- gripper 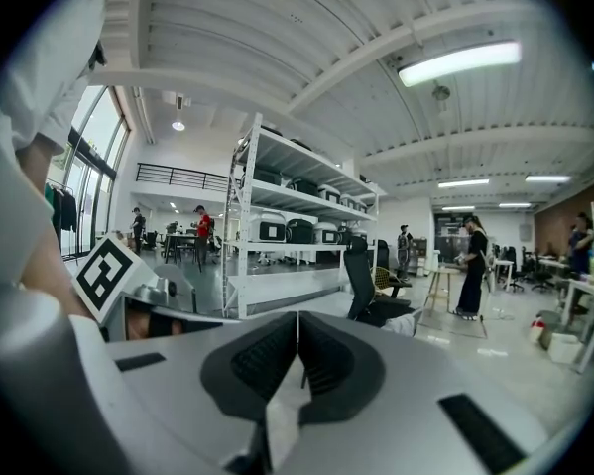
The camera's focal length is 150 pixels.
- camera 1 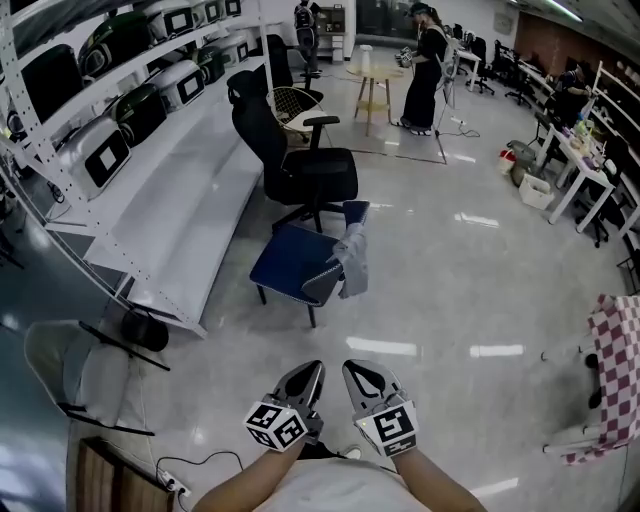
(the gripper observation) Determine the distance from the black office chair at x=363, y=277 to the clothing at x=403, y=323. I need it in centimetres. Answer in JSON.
{"result_cm": 95}
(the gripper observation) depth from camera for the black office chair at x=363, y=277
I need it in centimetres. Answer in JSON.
{"result_cm": 128}
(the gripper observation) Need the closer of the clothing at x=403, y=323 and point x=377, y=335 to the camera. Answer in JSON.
{"result": "point x=377, y=335"}
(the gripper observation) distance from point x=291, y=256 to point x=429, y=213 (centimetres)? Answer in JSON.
{"result_cm": 483}
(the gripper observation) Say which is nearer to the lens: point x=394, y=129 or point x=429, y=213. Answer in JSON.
{"result": "point x=394, y=129"}
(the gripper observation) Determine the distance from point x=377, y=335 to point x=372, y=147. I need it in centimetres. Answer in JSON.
{"result_cm": 330}
